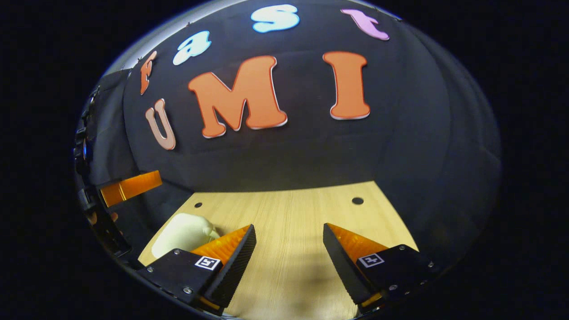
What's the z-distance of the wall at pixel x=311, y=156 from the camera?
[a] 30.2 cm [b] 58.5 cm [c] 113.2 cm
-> b
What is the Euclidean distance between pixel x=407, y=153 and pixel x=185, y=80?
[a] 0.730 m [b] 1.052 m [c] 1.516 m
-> b
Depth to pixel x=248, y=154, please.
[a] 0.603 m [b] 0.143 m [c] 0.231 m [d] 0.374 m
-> a
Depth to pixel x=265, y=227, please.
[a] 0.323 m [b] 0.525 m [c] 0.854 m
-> b
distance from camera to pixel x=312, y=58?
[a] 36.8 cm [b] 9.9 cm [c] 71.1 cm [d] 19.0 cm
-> a
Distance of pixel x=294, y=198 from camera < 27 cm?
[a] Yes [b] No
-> b
